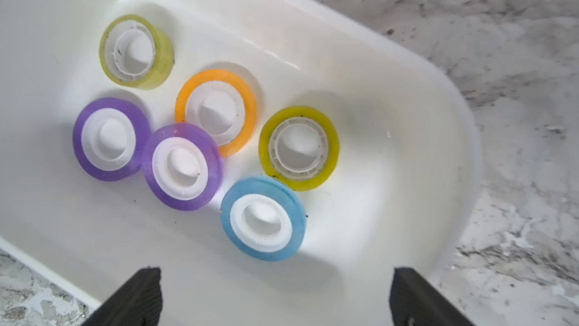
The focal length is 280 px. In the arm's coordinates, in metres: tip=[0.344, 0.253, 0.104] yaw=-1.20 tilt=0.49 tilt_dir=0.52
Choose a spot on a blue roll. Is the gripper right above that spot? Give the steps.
Blue roll: at (262, 207)
Spot straight below the gripper: (280, 218)
Gap right in the picture ≈ -0.013 m
Gap up in the picture ≈ 0.003 m
Picture right, in the arm's axes = (cos(yaw), sin(yaw)) = (cos(-1.20), sin(-1.20)) = (0.362, -0.932)
Picture up, in the arm's axes = (-sin(yaw), cos(yaw)) = (0.932, 0.362)
Move = gap right × picture right + gap up × picture up = -0.013 × (0.362, -0.932) + 0.003 × (0.932, 0.362) = (-0.002, 0.013) m
Goal = tip + move = (0.344, 0.253) + (-0.002, 0.013) = (0.342, 0.266) m
Length of the move = √((-0.002)² + 0.013²) = 0.013 m
Lined up (within 0.02 m)? 0.013 < 0.02, so yes
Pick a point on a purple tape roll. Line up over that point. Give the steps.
Purple tape roll: at (111, 133)
Spot straight below the gripper: (280, 218)
Gap right in the picture ≈ -0.120 m
Gap up in the picture ≈ 0.048 m
Picture right, in the arm's axes = (cos(yaw), sin(yaw)) = (cos(-1.20), sin(-1.20)) = (0.362, -0.932)
Picture up, in the arm's axes = (-sin(yaw), cos(yaw)) = (0.932, 0.362)
Move = gap right × picture right + gap up × picture up = -0.120 × (0.362, -0.932) + 0.048 × (0.932, 0.362) = (0.001, 0.129) m
Goal = tip + move = (0.344, 0.253) + (0.001, 0.129) = (0.345, 0.382) m
Length of the move = √(0.001² + 0.129²) = 0.129 m
Lined up before moving (within 0.02 m)? 0.129 ≥ 0.02, so no
